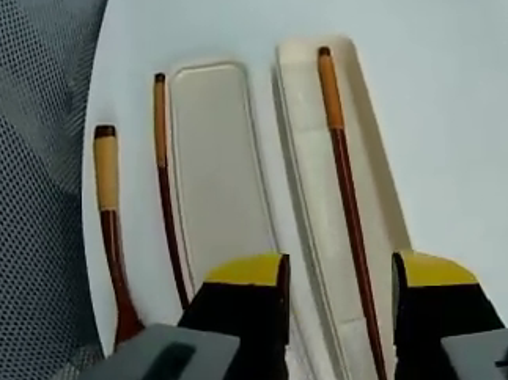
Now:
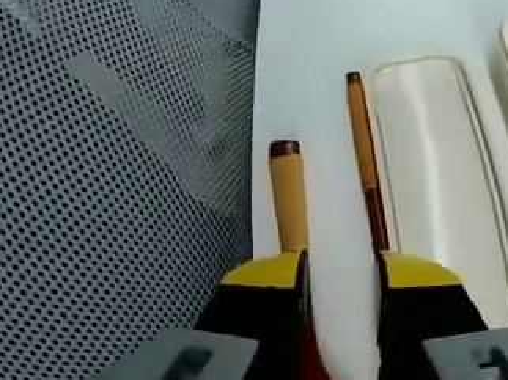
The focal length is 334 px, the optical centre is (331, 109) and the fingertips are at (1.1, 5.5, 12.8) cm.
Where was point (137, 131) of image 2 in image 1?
[4, 113]
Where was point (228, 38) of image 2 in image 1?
[85, 28]
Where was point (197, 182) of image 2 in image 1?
[45, 159]
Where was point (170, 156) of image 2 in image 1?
[30, 136]
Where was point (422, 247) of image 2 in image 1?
[200, 224]
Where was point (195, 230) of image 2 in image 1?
[45, 202]
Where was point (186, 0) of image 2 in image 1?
out of view
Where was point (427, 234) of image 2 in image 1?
[205, 214]
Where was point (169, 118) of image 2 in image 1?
[27, 102]
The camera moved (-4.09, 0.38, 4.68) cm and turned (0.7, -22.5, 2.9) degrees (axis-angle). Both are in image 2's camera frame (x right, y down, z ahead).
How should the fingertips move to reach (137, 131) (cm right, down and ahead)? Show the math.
In image 1: (4, 113)
Lens distortion: too large to triangulate
Estimated depth ≈ 13.5 cm
Right of the camera ≈ -9.0 cm
Down from the camera ≈ 1.0 cm
From the fingertips = (right, down, depth) - fingertips = (-9.0, 1.0, 13.5) - (1.1, 5.5, 12.8) = (-10.1, -4.5, 0.7) cm
Would the fingertips close on that exact spot? no
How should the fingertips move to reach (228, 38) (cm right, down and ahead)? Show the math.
In image 1: (85, 28)
Lens distortion: too large to triangulate
Estimated depth ≈ 20.7 cm
Right of the camera ≈ -6.7 cm
Down from the camera ≈ -4.6 cm
From the fingertips = (right, down, depth) - fingertips = (-6.7, -4.6, 20.7) - (1.1, 5.5, 12.8) = (-7.8, -10.1, 7.9) cm
Would the fingertips close on that exact spot? no
